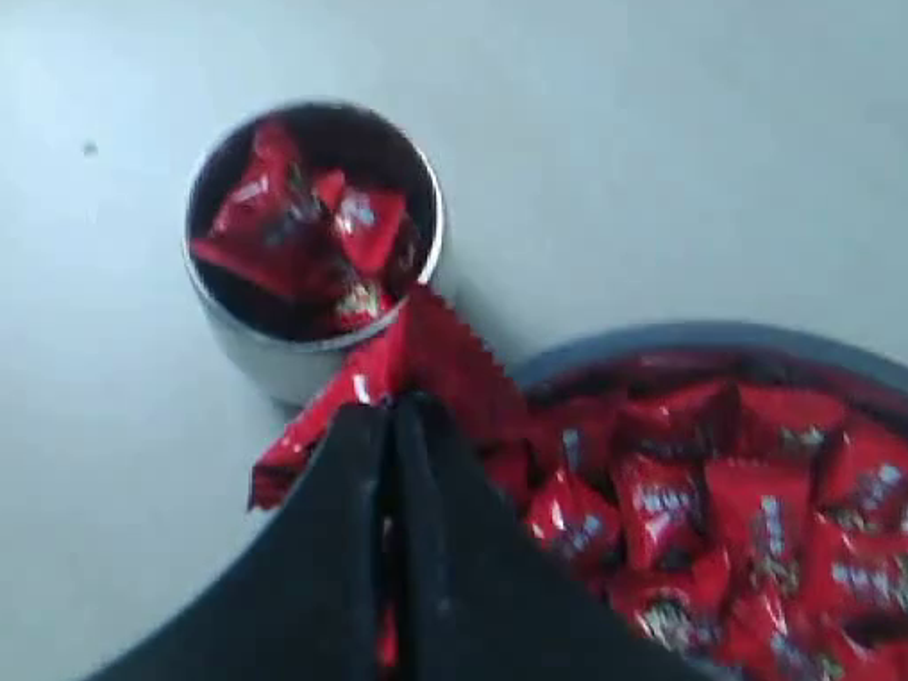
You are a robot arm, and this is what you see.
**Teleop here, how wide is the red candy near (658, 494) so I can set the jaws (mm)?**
~23 mm.

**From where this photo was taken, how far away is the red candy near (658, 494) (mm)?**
~241 mm.

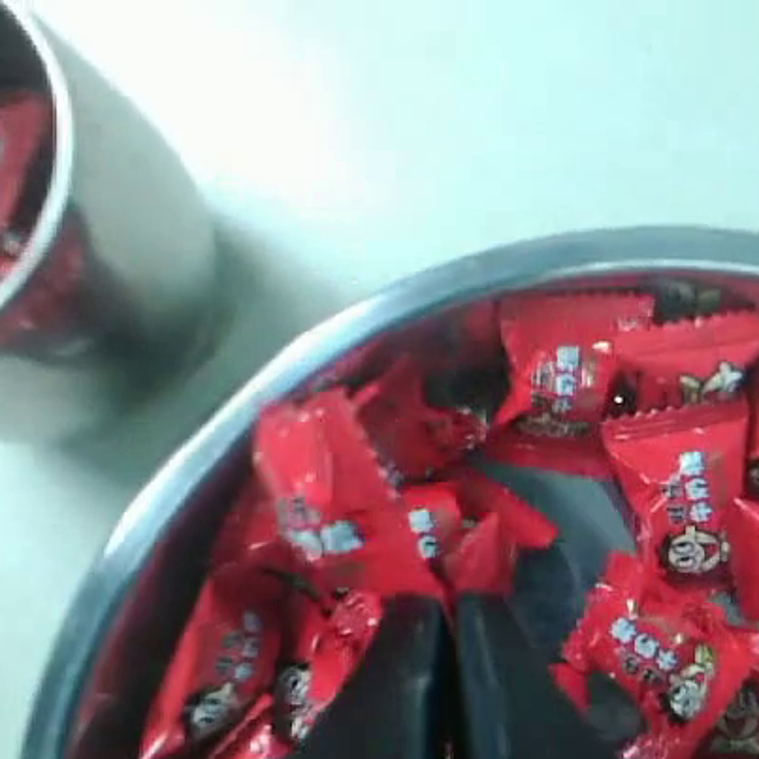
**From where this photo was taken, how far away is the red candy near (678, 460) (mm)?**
~181 mm.

